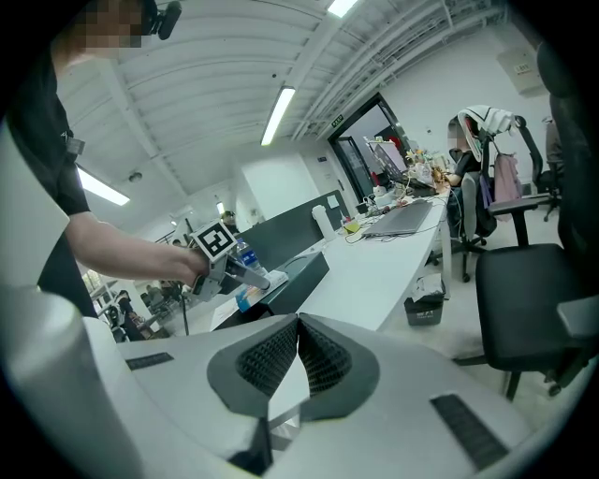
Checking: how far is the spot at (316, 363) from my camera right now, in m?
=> 0.08
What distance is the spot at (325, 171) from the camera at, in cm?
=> 347
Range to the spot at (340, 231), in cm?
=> 84
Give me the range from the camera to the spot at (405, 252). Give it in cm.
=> 32
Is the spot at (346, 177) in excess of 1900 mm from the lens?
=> yes
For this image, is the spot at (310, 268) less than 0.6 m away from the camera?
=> yes
